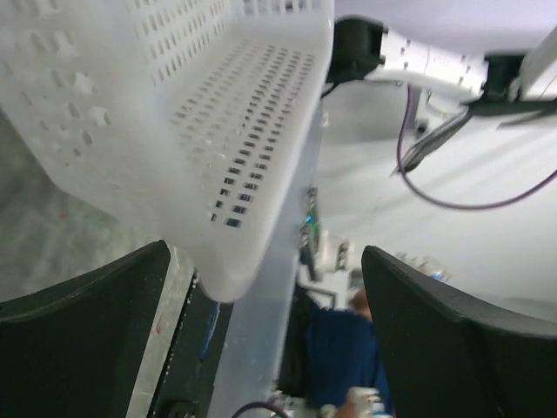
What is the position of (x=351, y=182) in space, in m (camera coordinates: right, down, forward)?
(0.288, -0.112, 1.329)

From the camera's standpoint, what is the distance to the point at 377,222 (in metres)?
1.490

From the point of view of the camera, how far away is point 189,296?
13.23 inches

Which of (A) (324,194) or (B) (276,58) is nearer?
(B) (276,58)

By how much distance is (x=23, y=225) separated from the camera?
6.46 inches

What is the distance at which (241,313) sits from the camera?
0.492 metres

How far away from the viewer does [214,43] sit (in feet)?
1.011

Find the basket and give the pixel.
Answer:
[175, 114]

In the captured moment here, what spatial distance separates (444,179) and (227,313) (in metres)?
1.088

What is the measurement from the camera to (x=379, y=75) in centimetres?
50.9

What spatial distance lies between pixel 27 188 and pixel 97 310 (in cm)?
10.9

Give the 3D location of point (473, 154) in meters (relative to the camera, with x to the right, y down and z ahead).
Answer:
(0.667, -0.192, 1.147)

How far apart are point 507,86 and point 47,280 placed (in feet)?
2.143

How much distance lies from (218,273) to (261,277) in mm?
434

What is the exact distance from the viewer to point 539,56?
1.574 ft

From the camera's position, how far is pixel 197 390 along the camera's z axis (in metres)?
0.363

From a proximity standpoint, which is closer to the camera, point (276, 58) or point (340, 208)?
point (276, 58)

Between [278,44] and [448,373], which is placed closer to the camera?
[448,373]
